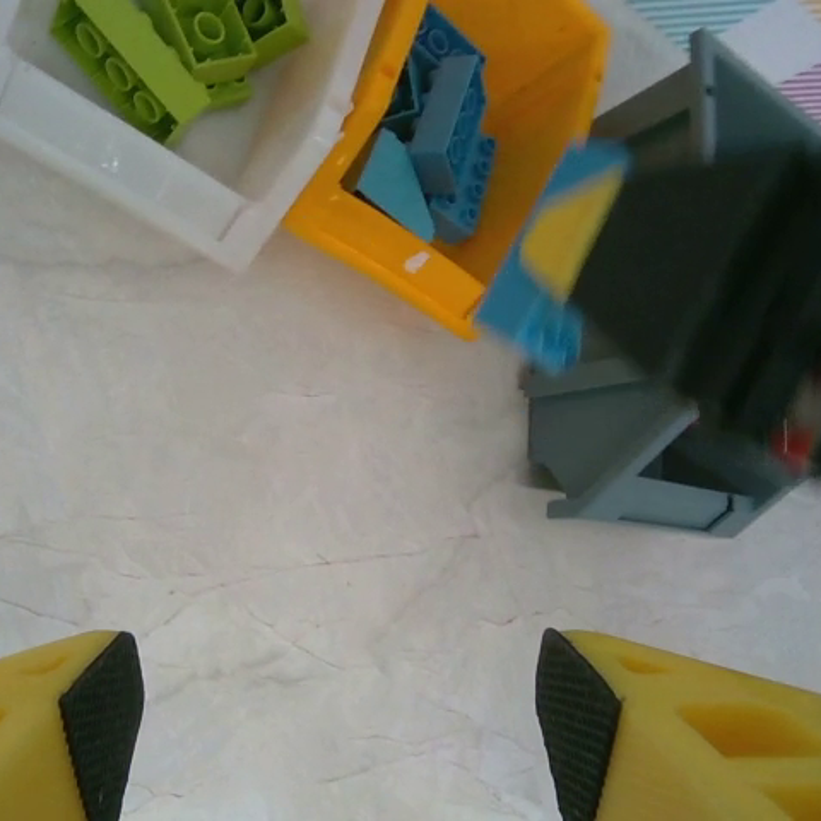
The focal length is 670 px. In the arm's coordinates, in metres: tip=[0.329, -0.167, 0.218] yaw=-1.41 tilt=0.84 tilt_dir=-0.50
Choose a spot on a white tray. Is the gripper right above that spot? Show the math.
White tray: at (120, 154)
Where the gripper would land: (46, 582)
Error right in the image ≈ 0.007 m
Error up in the image ≈ 0.156 m
Image right, in the arm's axes = (cos(yaw), sin(yaw)) = (cos(-1.41), sin(-1.41)) = (0.160, -0.987)
Image up, in the arm's axes = (-sin(yaw), cos(yaw)) = (0.987, 0.160)
Move = error right · image right + error up · image up = 0.007 · (0.160, -0.987) + 0.156 · (0.987, 0.160) = (0.155, 0.018) m
Target = tip + move = (0.329, -0.167) + (0.155, 0.018) = (0.484, -0.149) m
Length of the move = √(0.155² + 0.018²) = 0.156 m
Lined up (within 0.02 m)? 0.156 ≥ 0.02, so no
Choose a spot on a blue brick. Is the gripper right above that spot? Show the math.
Blue brick: at (515, 298)
Where the gripper would land: (46, 582)
Error right in the image ≈ 0.107 m
Error up in the image ≈ 0.090 m
Image right, in the arm's axes = (cos(yaw), sin(yaw)) = (cos(-1.41), sin(-1.41)) = (0.160, -0.987)
Image up, in the arm's axes = (-sin(yaw), cos(yaw)) = (0.987, 0.160)
Move = error right · image right + error up · image up = 0.107 · (0.160, -0.987) + 0.090 · (0.987, 0.160) = (0.106, -0.091) m
Target = tip + move = (0.329, -0.167) + (0.106, -0.091) = (0.435, -0.258) m
Length of the move = √(0.106² + (-0.091)²) = 0.140 m
Lined up (within 0.02 m)? 0.140 ≥ 0.02, so no
